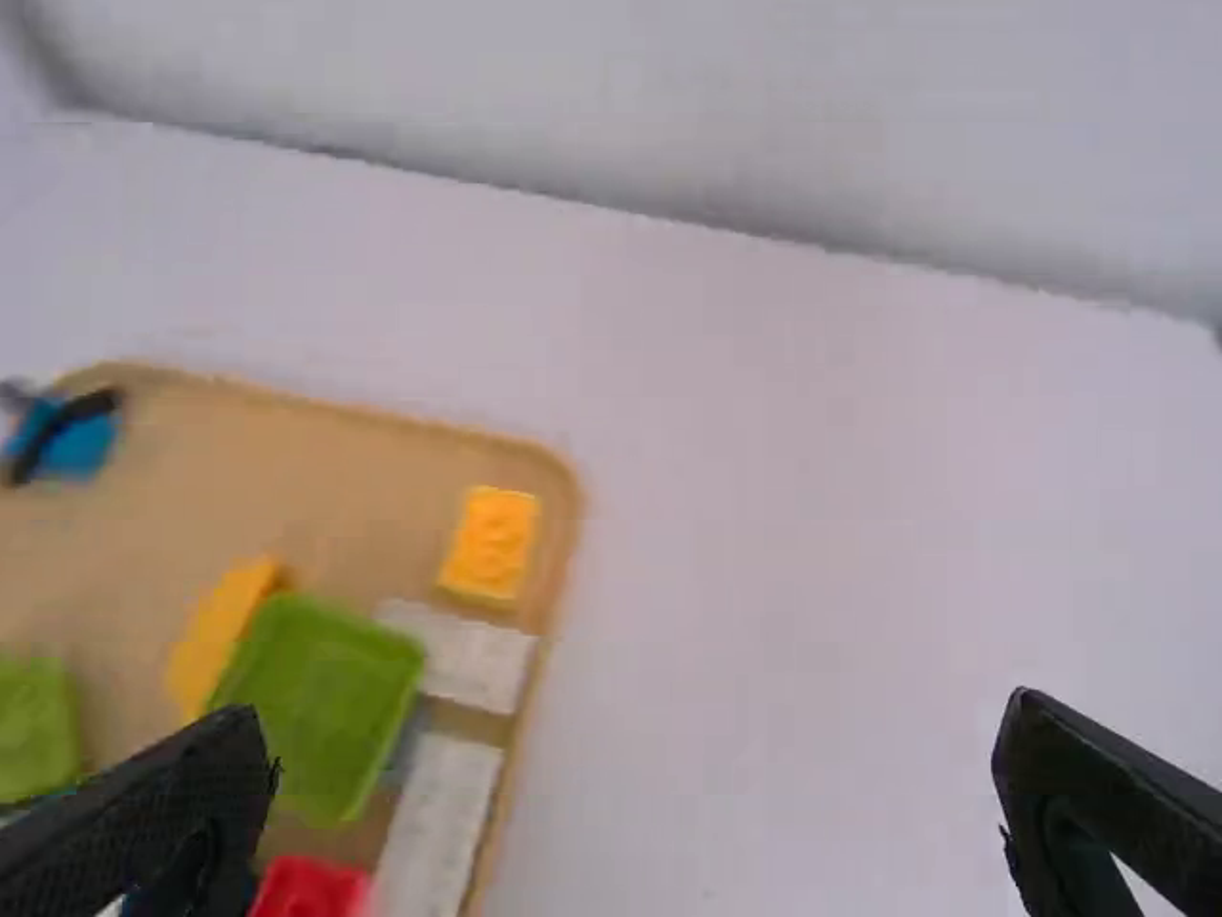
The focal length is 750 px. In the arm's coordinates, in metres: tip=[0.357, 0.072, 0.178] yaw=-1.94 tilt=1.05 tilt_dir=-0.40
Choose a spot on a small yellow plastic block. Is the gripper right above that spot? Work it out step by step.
Small yellow plastic block: at (489, 549)
Where the gripper would land: (607, 883)
Gap right in the image ≈ -0.051 m
Gap up in the image ≈ 0.121 m
Image right, in the arm's axes = (cos(yaw), sin(yaw)) = (cos(-1.94), sin(-1.94)) = (-0.361, -0.933)
Image up, in the arm's axes = (-sin(yaw), cos(yaw)) = (0.933, -0.361)
Move = gap right * image right + gap up * image up = -0.051 * (-0.361, -0.933) + 0.121 * (0.933, -0.361) = (0.131, 0.004) m
New position = tip + move = (0.357, 0.072) + (0.131, 0.004) = (0.488, 0.076) m
Distance to move = sqrt(0.131^2 + 0.004^2) = 0.131 m
Lined up (within 0.02 m)? 0.131 >= 0.02, so no
